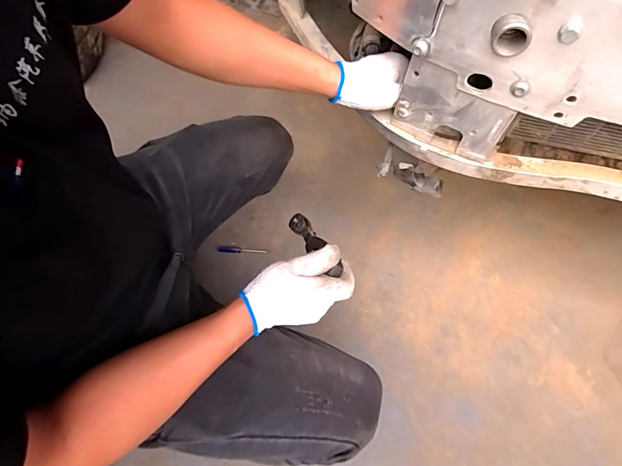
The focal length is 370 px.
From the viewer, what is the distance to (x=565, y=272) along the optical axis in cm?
88.7

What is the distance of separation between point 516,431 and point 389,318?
0.31 metres

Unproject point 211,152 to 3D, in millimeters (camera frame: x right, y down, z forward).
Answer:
(-159, -129, 599)

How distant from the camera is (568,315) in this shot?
0.83 metres

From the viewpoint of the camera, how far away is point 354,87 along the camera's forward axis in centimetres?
47.6

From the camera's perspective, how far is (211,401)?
1.343 feet

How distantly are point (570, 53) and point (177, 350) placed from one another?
465 millimetres

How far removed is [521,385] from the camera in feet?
2.46

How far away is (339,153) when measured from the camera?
1.05 m

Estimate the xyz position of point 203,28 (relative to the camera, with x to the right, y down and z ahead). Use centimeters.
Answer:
(-11.6, -22.1, 40.3)

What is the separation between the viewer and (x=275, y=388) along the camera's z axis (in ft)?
1.41

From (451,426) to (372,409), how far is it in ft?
1.12

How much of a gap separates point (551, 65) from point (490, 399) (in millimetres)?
641

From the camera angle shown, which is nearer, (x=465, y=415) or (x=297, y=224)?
(x=297, y=224)

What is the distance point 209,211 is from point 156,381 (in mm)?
303

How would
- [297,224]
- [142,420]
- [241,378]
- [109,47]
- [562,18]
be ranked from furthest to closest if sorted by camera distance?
[109,47]
[297,224]
[241,378]
[142,420]
[562,18]

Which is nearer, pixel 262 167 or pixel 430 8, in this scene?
pixel 430 8

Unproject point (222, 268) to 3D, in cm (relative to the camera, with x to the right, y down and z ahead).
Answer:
(-19.8, 8.0, 83.8)

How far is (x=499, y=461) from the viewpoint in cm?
69.6

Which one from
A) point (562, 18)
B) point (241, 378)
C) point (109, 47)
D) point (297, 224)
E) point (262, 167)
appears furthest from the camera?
point (109, 47)

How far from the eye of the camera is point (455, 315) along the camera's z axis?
817mm

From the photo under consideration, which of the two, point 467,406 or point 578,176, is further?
point 467,406

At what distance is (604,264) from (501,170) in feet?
2.19
